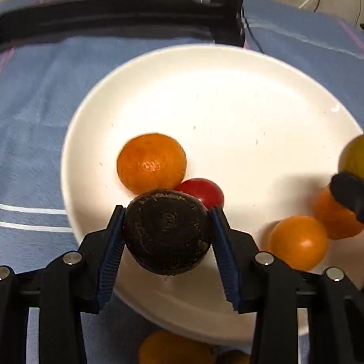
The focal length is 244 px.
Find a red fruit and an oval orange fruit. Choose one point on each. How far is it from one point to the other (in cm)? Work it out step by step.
Red fruit: at (203, 192), depth ≈ 13.7 cm
Oval orange fruit: at (173, 357), depth ≈ 8.7 cm
Offset in the image plane ≈ 7.9 cm
Depth offset = 13.7 - 8.7 = 5.0 cm
Straight-line distance = √(offset in the image plane² + depth offset²) = √(7.9² + 5.0²) = 9.3 cm
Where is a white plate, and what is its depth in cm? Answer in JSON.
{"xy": [231, 98], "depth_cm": 22.6}
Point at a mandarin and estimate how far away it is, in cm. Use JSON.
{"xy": [151, 163], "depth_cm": 14.0}
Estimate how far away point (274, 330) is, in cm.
4.6
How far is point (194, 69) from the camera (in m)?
0.229
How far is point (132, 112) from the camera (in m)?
0.202
